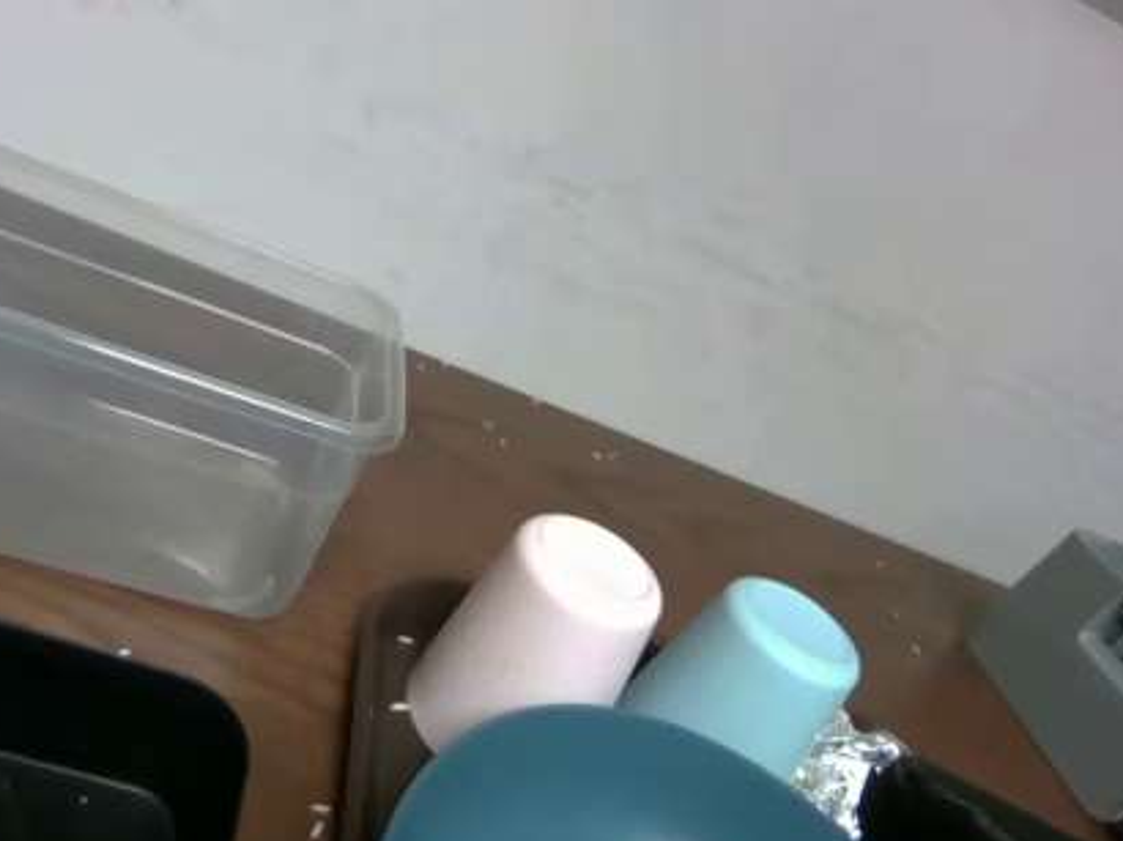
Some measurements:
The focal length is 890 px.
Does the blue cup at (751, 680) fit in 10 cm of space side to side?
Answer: yes
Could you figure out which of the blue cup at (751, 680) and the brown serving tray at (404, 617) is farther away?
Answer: The brown serving tray, by depth.
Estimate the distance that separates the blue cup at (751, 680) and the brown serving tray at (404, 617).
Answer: 14.0 cm
